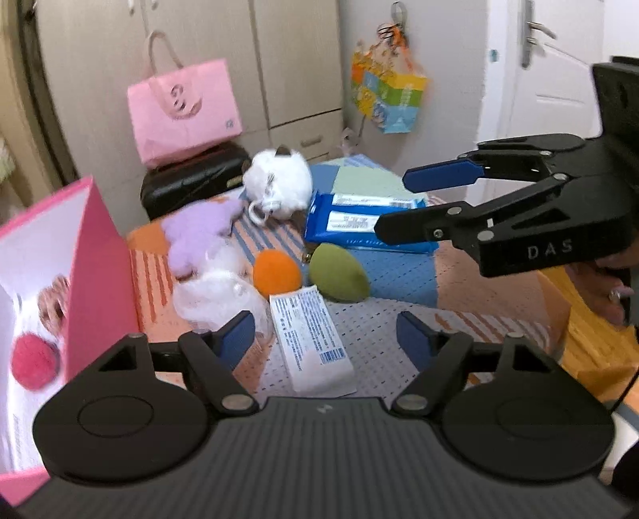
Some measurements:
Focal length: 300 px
The depth of the surface at <387, 342> is 21.4 cm.
Between the surface at <92, 184> and the surface at <449, 19>, the greater distance from the camera belongs to the surface at <449, 19>.
The surface at <214, 54> is at a depth of 76.4 cm.
The depth at the surface at <374, 383> is 19.0 cm.
Seen from the camera, of the surface at <200, 208> and the surface at <274, 451> the further one is the surface at <200, 208>.
